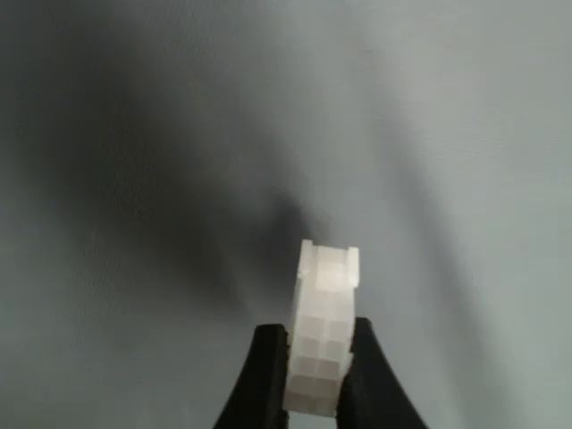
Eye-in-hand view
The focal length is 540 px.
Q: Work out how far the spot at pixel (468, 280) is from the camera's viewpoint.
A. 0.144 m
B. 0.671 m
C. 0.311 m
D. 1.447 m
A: A
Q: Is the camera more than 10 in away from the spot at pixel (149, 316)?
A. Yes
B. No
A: B
